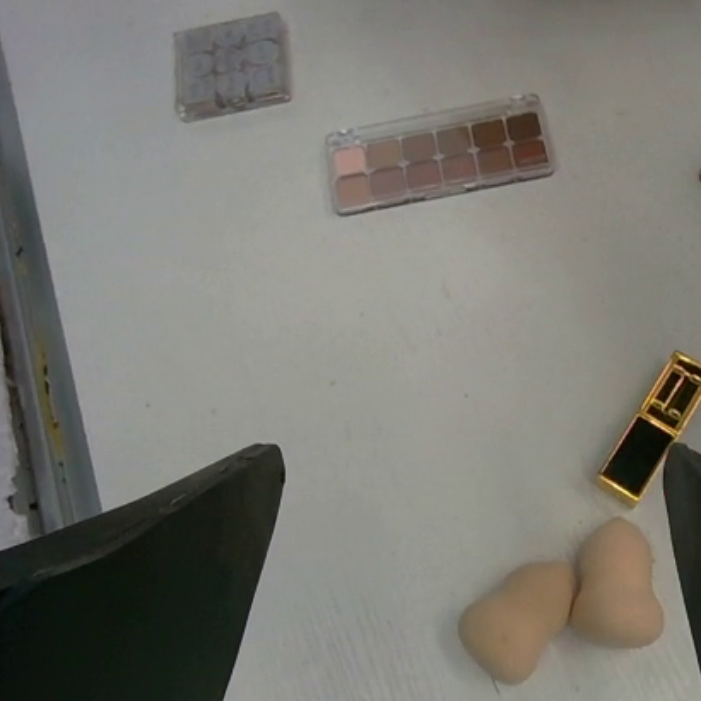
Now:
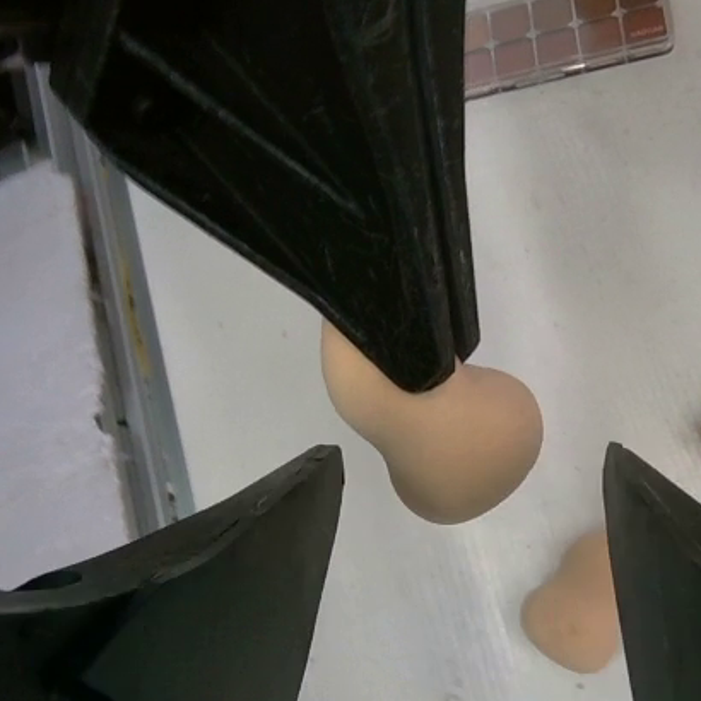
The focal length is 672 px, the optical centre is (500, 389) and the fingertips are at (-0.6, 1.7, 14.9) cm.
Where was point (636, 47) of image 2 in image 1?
[524, 170]
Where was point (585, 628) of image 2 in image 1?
[514, 635]
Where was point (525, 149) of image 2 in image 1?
[435, 249]
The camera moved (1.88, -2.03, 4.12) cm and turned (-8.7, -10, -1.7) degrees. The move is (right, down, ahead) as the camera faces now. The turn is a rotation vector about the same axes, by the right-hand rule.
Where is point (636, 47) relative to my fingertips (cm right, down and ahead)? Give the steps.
Same point in image 1: (524, 170)
Lens distortion: small, but the point shifts too little to triangulate reliably
Estimated depth ~ 31.3 cm
Right of the camera ~ 6.4 cm
Down from the camera ~ -16.1 cm
Offset = (right, down, depth) - fingertips = (6.4, -16.1, 31.3) - (-0.6, 1.7, 14.9) = (7.0, -17.8, 16.4) cm
Between the fingers? no
